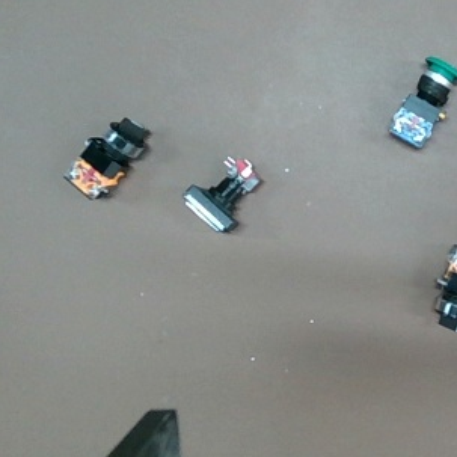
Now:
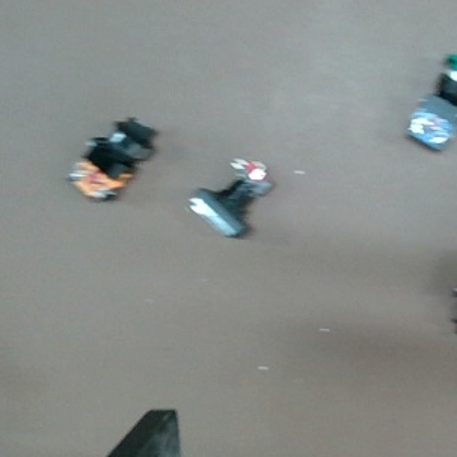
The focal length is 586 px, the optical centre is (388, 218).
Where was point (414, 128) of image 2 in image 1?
[396, 127]
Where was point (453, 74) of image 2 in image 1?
[432, 76]
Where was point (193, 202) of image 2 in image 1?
[185, 199]
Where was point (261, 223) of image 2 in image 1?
[250, 219]
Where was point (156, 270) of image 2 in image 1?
[149, 265]
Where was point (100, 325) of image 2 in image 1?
[95, 318]
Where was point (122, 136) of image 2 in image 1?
[118, 136]
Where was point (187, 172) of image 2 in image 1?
[179, 170]
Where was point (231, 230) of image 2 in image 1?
[221, 225]
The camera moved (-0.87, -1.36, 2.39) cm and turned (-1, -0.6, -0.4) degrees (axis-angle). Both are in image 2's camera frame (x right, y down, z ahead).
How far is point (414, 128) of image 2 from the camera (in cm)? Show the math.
In image 1: (396, 127)
Lens distortion: small
With the camera's turn undone = (396, 127) rotated by (1, 0.6, 0.4) degrees = (403, 117)
Shift in x = 403 - 414 = -11 px
Pixels from centre = 403 - 388 = 15 px
Depth = (focal length × move right - pixels from centre × move ahead) / shift = (586 × (-0.87) - 15 × 2.39) / (-11) = (-509.82 - 35.85) / (-11) = -545.67 / (-11) = 49.6 cm
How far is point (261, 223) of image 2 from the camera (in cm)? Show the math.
In image 1: (250, 219)
Lens distortion: small
With the camera's turn undone = (250, 219) rotated by (1, 0.6, 0.4) degrees = (256, 208)
Shift in y = 208 - 223 = -15 px
Pixels from centre = 208 - 218 = -10 px
Depth = (focal length × move down - pixels from centre × move ahead) / shift = (586 × (-1.36) - (-10) × 2.39) / (-15) = (-796.96 - (-23.9)) / (-15) = -773.06 / (-15) = 51.5 cm
